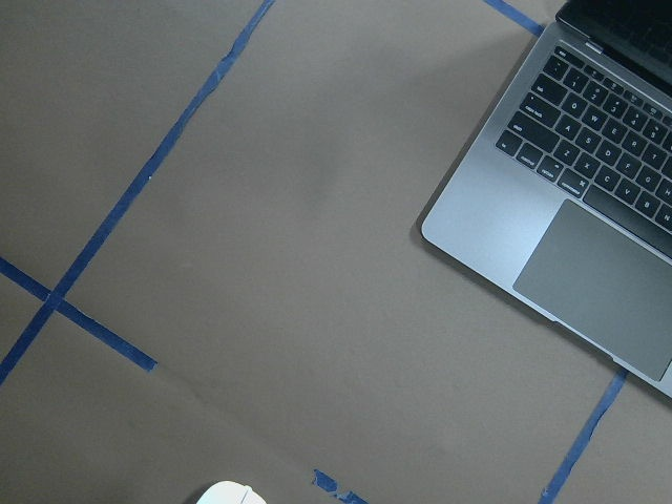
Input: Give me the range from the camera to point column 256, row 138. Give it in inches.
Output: 15.2 in, roughly.
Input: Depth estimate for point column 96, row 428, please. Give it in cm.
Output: About 36.2 cm from the camera.
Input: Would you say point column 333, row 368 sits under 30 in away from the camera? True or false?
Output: True
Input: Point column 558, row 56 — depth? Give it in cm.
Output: I'd say 40.0 cm.
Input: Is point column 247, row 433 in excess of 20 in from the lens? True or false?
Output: False
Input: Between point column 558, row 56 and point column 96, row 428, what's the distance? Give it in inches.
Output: That's roughly 18.3 in.
